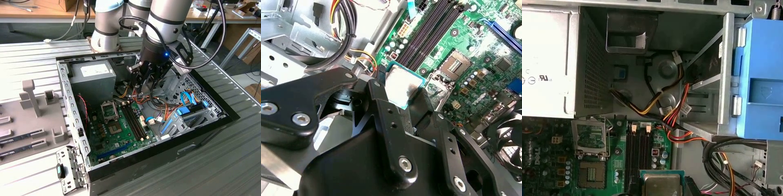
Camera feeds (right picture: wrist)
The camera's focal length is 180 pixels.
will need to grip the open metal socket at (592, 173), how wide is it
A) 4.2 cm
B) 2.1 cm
A) 4.2 cm
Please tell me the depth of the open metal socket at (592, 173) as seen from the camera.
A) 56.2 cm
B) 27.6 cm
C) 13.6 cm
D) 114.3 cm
B) 27.6 cm
